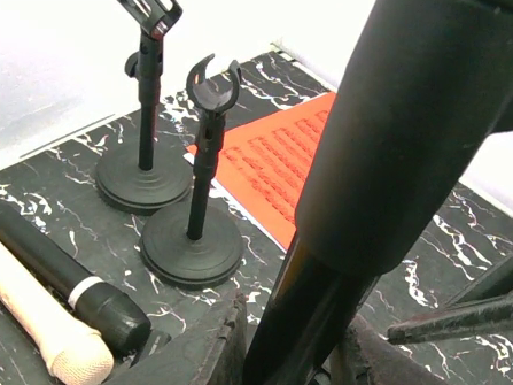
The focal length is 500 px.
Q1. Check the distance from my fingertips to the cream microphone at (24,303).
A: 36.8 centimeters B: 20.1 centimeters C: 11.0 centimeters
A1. A: 36.8 centimeters

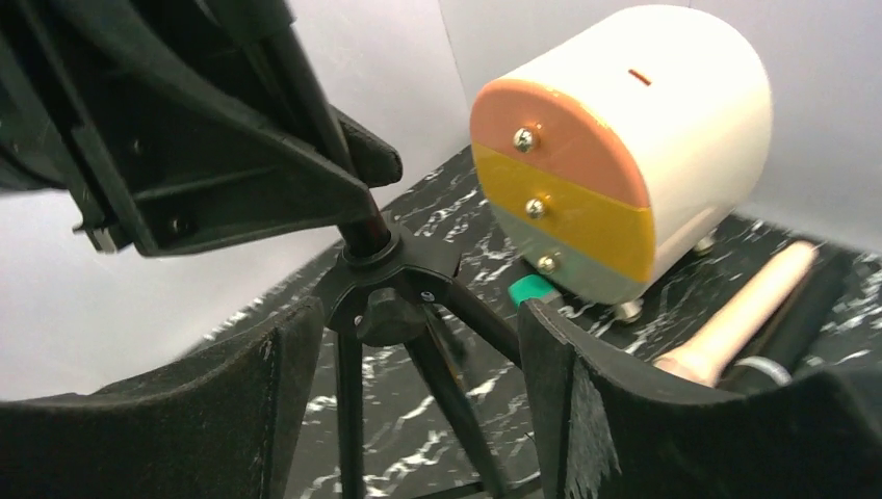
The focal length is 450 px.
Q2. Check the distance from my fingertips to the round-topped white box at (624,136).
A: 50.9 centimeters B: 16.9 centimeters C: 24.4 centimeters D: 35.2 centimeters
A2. C: 24.4 centimeters

